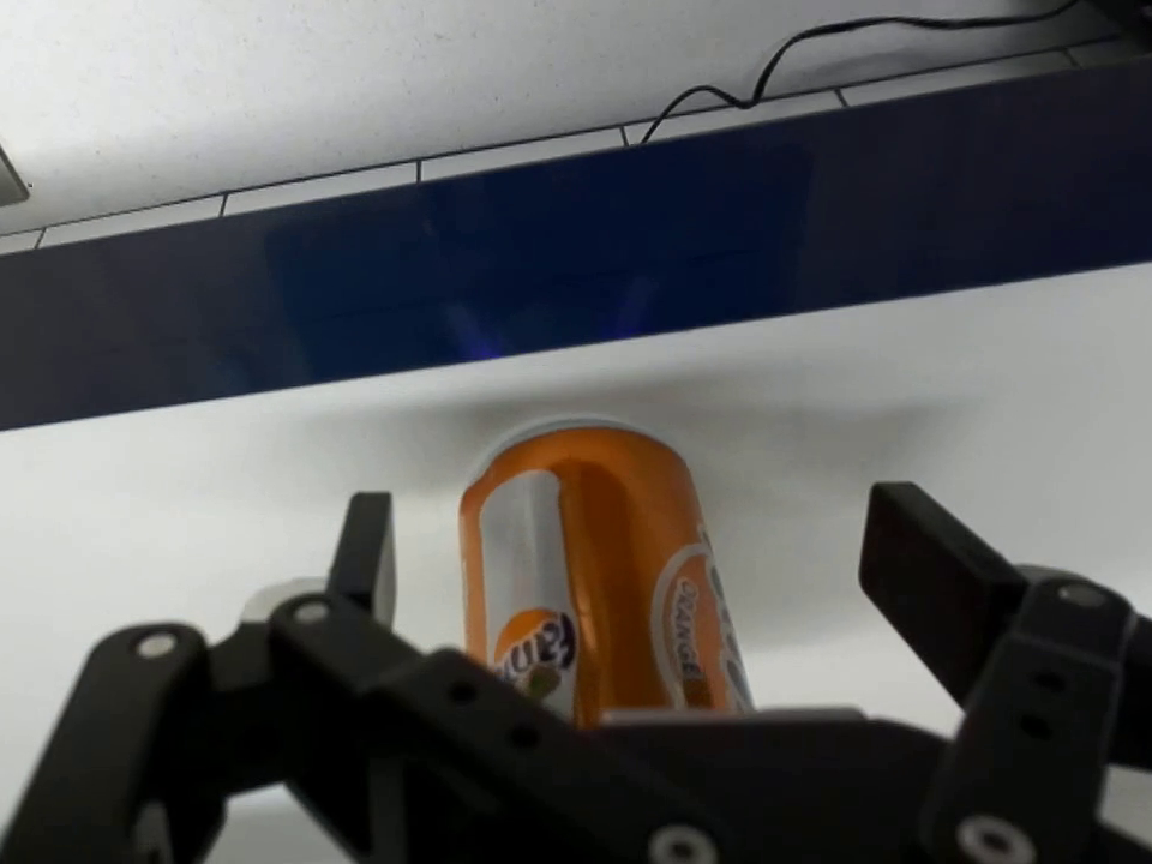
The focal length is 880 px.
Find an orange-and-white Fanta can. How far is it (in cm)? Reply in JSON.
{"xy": [597, 610], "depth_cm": 16.8}
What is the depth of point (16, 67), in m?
0.798
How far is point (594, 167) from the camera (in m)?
0.227
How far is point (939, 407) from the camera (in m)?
0.196
